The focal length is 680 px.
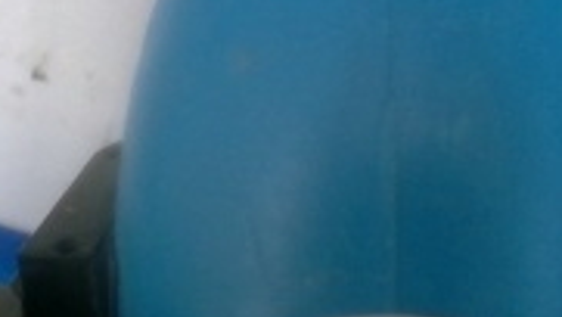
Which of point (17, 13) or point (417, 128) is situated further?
point (17, 13)

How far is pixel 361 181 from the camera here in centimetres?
6.8

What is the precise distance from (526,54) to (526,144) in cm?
1.0

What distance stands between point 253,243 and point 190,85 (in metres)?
0.020

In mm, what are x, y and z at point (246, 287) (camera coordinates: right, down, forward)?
(-3, 13, 68)

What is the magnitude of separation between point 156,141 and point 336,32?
0.076 feet

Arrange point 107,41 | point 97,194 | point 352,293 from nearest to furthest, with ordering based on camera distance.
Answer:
point 352,293, point 97,194, point 107,41

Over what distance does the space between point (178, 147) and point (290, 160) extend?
13 millimetres

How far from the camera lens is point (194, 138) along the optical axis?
0.073 m

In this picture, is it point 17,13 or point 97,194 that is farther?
point 17,13

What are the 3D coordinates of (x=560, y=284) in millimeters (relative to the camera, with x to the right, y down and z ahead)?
(28, 13, 67)

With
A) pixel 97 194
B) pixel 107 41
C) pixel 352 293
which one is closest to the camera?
pixel 352 293

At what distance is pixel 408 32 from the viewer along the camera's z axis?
0.071 m

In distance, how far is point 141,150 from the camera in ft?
0.255

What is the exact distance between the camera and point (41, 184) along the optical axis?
33.2 centimetres

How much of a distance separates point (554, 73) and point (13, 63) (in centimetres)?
28.6

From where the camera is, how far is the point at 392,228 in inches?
2.62

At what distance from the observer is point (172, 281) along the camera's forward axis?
0.235ft

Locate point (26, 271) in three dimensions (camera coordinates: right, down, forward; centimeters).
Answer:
(-2.9, 1.3, 7.6)

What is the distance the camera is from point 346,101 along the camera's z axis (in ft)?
0.228

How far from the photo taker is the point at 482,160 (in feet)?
0.224

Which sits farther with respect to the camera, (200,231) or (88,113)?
(88,113)
